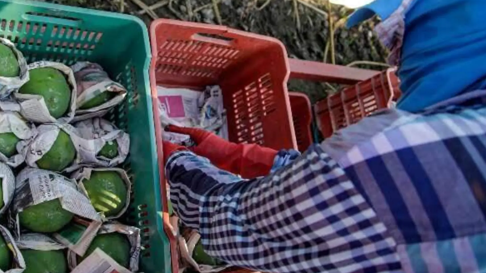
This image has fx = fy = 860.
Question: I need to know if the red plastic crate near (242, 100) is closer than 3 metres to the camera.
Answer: yes

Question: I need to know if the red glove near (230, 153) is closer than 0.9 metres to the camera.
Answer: no

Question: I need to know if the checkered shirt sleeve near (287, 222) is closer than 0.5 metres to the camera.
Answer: no

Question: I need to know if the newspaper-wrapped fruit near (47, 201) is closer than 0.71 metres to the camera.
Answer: no

